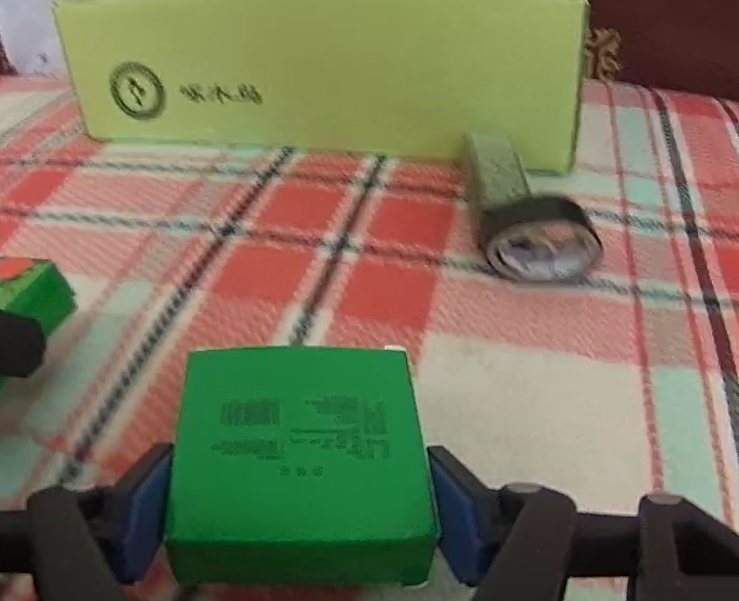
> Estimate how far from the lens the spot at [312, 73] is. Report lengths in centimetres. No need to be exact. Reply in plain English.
The range from the camera to the spot at [312, 73] is 30 cm.
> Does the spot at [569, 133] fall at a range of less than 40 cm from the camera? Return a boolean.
True
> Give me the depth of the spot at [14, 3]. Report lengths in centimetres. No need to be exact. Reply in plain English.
Relative to the camera, the spot at [14, 3] sits at a depth of 47 cm.
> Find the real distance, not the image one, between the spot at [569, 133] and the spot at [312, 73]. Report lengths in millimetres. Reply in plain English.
The actual distance between the spot at [569, 133] and the spot at [312, 73] is close to 127 mm.
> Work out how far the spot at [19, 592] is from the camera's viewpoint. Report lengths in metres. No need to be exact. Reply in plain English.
Looking through the camera, the spot at [19, 592] is about 0.14 m away.
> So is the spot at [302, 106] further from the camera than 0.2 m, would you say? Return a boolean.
True
